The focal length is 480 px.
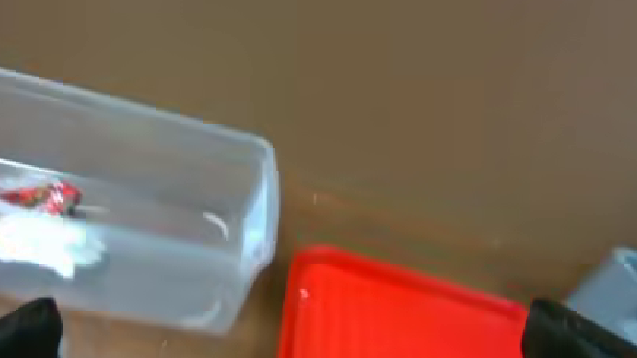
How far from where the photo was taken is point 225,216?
50.1cm

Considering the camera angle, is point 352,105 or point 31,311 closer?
point 31,311

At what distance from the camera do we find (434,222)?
0.636 metres

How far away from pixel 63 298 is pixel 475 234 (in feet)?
1.632

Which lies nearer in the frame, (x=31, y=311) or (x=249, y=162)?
(x=31, y=311)

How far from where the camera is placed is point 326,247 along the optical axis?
508 millimetres

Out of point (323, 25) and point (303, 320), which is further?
point (323, 25)

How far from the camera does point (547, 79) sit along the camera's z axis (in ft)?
1.734

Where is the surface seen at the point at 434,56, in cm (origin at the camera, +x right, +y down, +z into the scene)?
(12.6, -13.4, 51.4)

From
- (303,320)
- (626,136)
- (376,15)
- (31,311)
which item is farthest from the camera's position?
(626,136)

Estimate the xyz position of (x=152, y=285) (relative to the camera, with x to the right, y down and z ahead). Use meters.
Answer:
(-0.121, 0.078, 0.345)

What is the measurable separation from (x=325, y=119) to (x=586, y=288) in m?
0.363

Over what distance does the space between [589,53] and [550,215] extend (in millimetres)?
217

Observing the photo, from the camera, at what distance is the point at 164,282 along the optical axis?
13.53 inches

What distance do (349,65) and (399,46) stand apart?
0.057 meters

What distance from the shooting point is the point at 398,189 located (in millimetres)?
608

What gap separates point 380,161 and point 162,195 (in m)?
0.259

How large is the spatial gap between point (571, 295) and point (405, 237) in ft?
0.701

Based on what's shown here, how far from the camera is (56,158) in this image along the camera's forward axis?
46.6 centimetres

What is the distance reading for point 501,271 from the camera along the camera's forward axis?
0.606 metres

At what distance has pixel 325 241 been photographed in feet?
1.753

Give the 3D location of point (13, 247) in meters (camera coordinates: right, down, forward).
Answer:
(-0.213, 0.048, 0.322)

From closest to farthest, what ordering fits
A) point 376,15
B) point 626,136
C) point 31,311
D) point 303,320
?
point 31,311 < point 303,320 < point 376,15 < point 626,136
